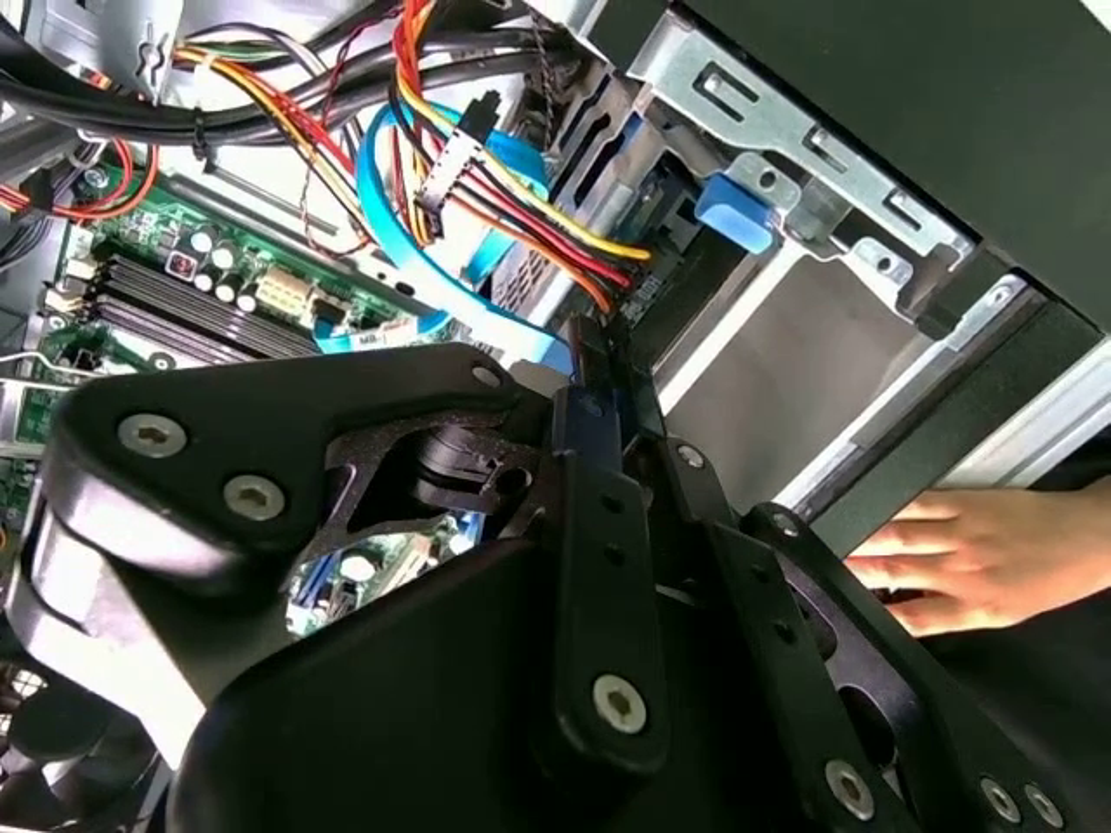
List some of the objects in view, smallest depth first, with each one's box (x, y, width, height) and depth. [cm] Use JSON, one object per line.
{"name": "silver metal bracket", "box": [630, 10, 344, 257], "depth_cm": 11.9}
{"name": "black cable connector", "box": [415, 90, 87, 146], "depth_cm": 12.9}
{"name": "blue plastic latch", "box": [694, 174, 80, 79], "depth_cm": 14.0}
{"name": "blue flat cable", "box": [358, 108, 213, 265], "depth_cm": 15.2}
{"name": "black cable", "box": [0, 19, 536, 109], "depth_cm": 19.0}
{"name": "silver metal bracket", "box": [28, 0, 156, 102], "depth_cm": 20.4}
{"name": "black cable", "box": [0, 45, 535, 101], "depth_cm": 20.6}
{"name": "black cable connector", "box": [14, 168, 42, 56], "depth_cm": 23.2}
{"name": "blue flat cable", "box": [312, 311, 139, 43], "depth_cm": 25.7}
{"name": "green motherboard", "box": [0, 179, 413, 354], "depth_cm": 28.6}

